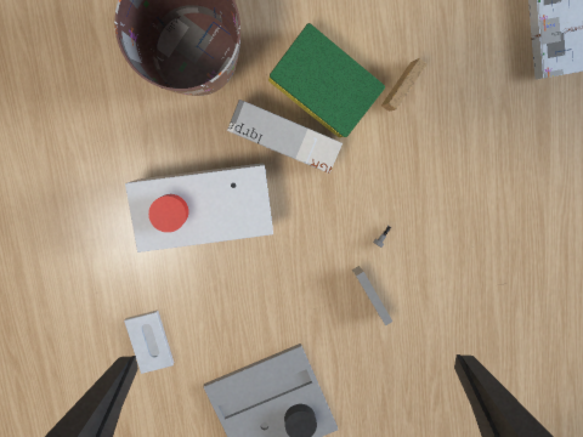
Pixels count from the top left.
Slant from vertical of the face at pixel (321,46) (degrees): 90 degrees
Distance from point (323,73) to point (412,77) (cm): 9 centimetres
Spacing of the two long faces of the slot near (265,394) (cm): 2 centimetres
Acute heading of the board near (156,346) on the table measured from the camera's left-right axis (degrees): 76 degrees
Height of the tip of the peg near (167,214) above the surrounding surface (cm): 2 centimetres
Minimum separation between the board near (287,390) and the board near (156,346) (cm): 4 centimetres
